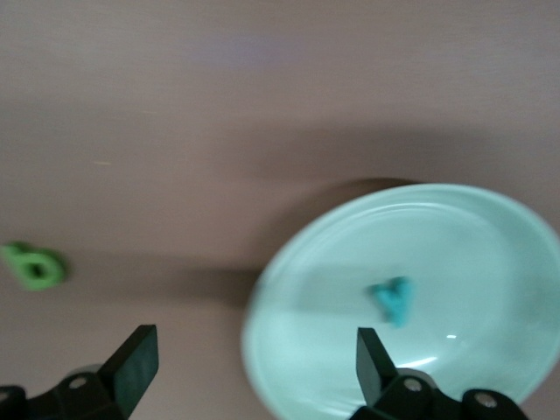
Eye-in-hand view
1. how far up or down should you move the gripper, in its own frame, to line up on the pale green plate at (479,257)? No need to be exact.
The gripper should go 1 in up.
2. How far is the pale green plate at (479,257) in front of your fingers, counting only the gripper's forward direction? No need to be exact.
Roughly 2 in.
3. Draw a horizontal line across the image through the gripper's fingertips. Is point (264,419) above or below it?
Point (264,419) appears below the gripper's fingertips in the image.
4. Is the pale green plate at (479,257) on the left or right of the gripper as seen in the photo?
Should be right.
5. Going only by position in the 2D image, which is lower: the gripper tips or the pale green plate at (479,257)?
In the 2D image, the gripper tips appear lower than the pale green plate at (479,257).
